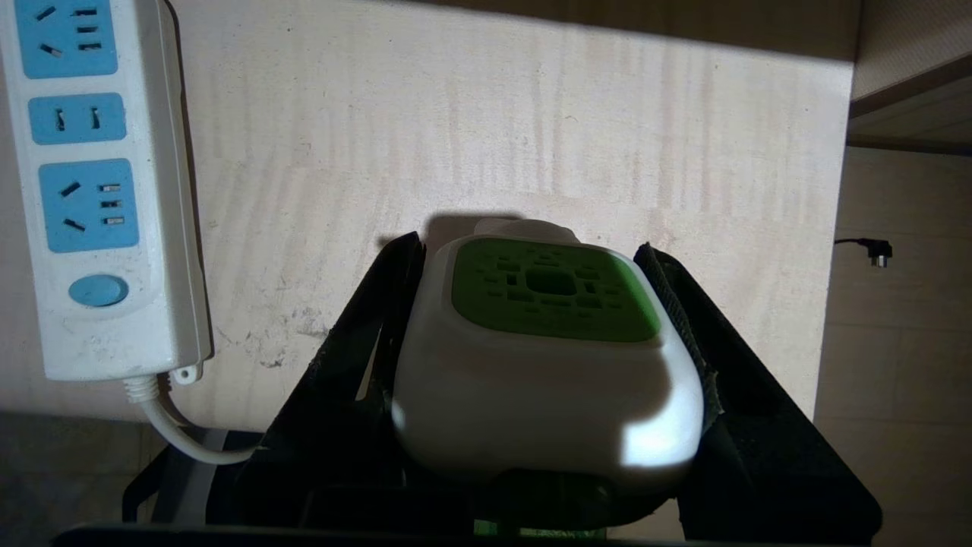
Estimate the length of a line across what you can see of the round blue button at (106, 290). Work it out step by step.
Actual size ~ 2.3 cm
Edge pixels: (69, 290), (127, 290)
Apparent size = 127 - 69 = 58 px
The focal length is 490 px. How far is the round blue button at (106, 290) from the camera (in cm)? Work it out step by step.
Distance = focal length * actual size / apparent size = 490 * 2.3 / 58 = 19.4 cm
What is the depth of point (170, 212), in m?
0.210
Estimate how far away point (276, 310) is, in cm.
23.6
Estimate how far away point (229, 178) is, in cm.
23.4
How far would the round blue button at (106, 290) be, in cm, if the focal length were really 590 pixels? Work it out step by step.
Distance = focal length * actual size / apparent size = 590 * 2.3 / 58 = 23.4 cm
